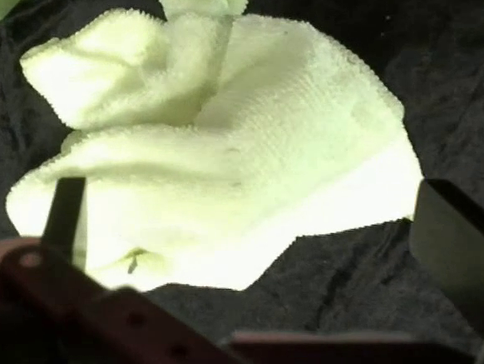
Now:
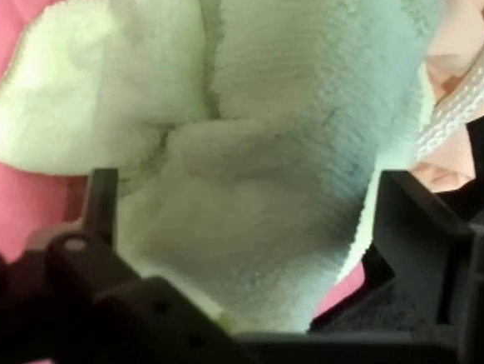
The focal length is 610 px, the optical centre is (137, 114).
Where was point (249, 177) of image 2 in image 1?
out of view
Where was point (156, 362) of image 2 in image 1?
on the gripper
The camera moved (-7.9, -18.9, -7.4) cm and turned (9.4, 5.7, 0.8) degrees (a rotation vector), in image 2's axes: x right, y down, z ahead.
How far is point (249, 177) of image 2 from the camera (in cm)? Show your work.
Same point in image 1: out of view, so can't triangulate
Depth ≈ 15.6 cm
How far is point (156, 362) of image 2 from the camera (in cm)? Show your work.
Same point in image 1: it moves with the camera, so can't triangulate
Depth ≈ 8.3 cm
